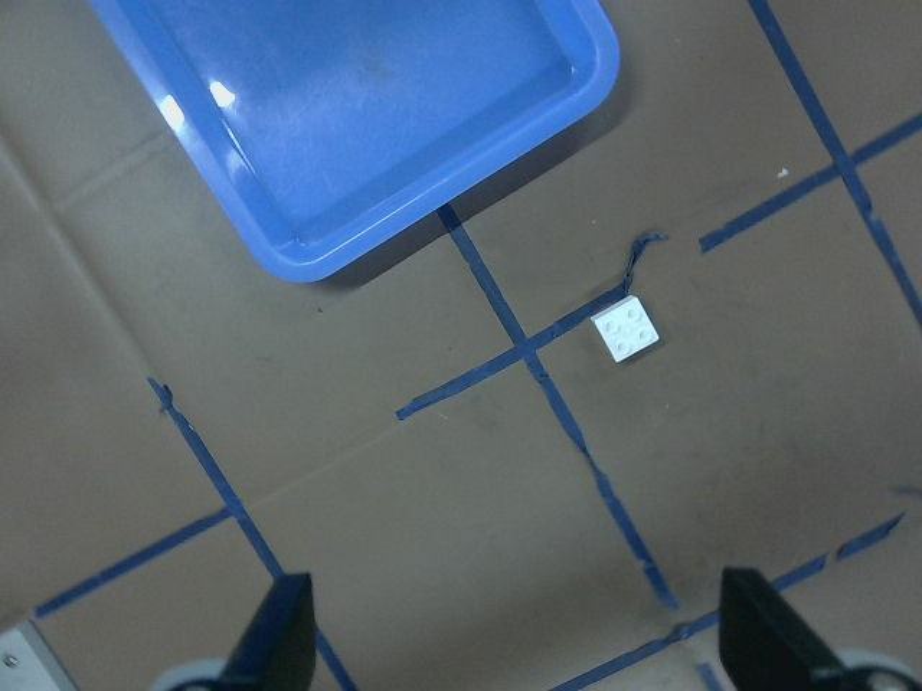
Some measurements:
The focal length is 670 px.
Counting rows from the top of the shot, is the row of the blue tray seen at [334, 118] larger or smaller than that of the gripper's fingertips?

smaller

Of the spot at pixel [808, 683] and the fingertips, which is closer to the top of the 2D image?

the fingertips

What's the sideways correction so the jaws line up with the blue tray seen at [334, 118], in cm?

9.9 left

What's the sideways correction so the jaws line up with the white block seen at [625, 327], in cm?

9.3 right

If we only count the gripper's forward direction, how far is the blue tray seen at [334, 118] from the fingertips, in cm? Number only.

30.9

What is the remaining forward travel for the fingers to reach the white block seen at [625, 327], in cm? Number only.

28.5

